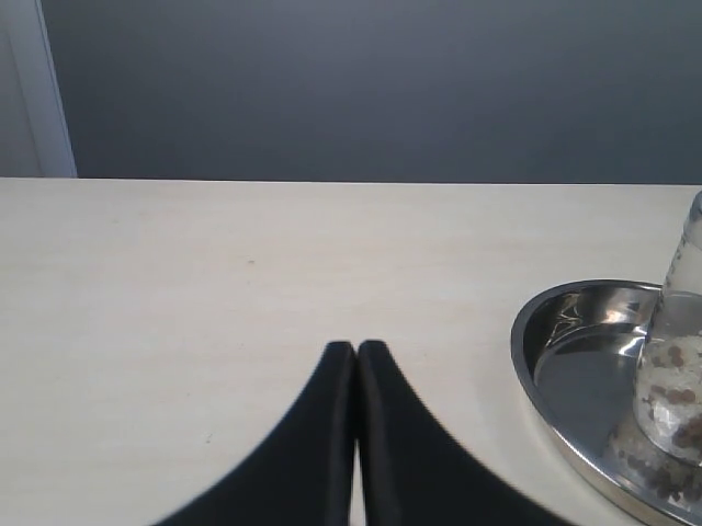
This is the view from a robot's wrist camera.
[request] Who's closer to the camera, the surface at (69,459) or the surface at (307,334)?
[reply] The surface at (69,459).
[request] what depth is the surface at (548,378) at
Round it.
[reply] Roughly 0.39 meters.
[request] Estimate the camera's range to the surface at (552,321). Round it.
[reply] Roughly 0.43 meters.
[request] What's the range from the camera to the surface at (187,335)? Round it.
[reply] Roughly 0.42 meters.
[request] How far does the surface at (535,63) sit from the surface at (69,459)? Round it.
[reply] Roughly 0.92 meters.
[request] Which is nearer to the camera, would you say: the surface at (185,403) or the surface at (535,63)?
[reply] The surface at (185,403).
